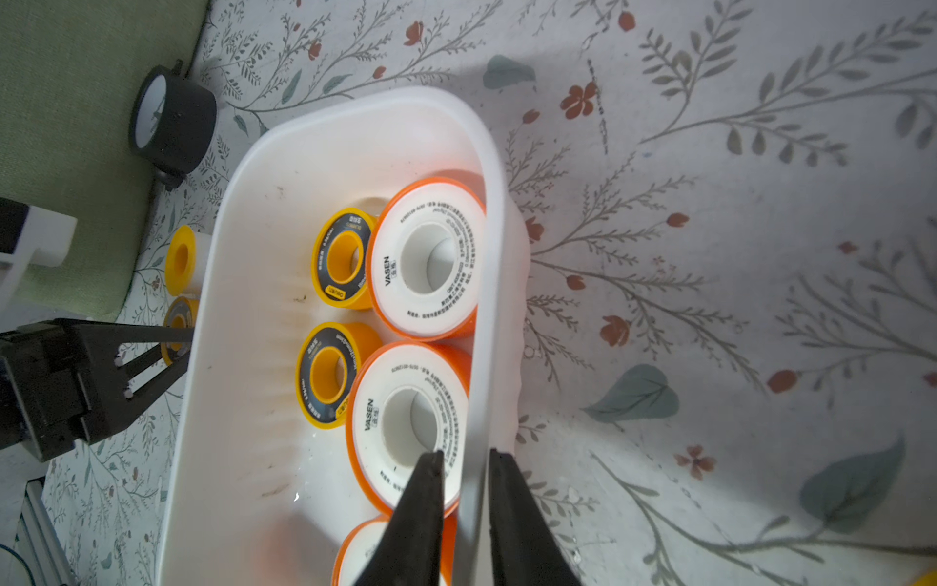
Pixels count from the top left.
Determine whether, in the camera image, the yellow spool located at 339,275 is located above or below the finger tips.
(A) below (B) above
(B)

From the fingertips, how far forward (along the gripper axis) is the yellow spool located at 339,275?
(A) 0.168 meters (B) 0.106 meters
(B)

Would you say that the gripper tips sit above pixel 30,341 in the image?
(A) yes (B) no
(B)

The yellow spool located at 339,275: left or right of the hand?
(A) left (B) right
(A)

